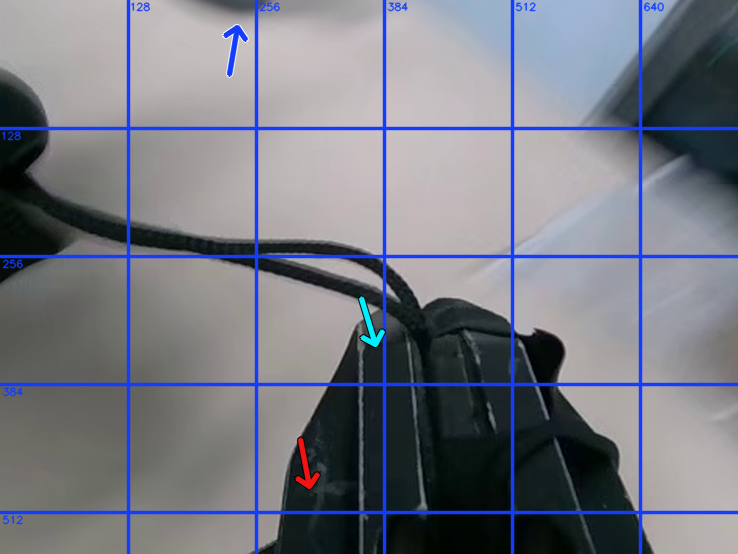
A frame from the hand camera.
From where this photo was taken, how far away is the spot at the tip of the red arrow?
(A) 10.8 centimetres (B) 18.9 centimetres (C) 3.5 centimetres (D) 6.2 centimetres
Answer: (D) 6.2 centimetres
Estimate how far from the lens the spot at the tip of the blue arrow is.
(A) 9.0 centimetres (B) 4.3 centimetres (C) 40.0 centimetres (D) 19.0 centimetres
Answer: (C) 40.0 centimetres
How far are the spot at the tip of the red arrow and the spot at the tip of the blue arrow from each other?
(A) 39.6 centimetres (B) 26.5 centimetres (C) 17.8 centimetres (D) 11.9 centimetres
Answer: (A) 39.6 centimetres
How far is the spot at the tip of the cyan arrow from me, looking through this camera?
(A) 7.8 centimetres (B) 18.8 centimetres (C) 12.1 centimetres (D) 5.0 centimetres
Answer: (A) 7.8 centimetres
